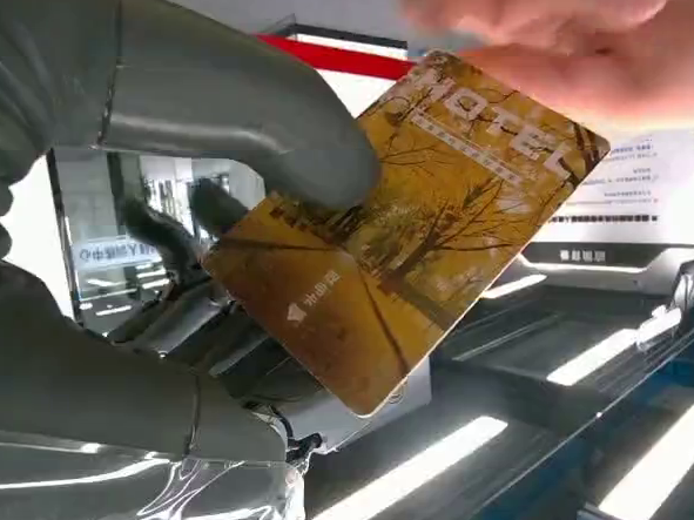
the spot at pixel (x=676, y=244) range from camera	669 cm.
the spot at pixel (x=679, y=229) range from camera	665 cm.
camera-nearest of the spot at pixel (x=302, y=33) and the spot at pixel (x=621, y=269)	The spot at pixel (x=302, y=33).
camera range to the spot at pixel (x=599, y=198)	726 cm.
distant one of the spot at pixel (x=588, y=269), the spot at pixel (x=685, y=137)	The spot at pixel (x=588, y=269).
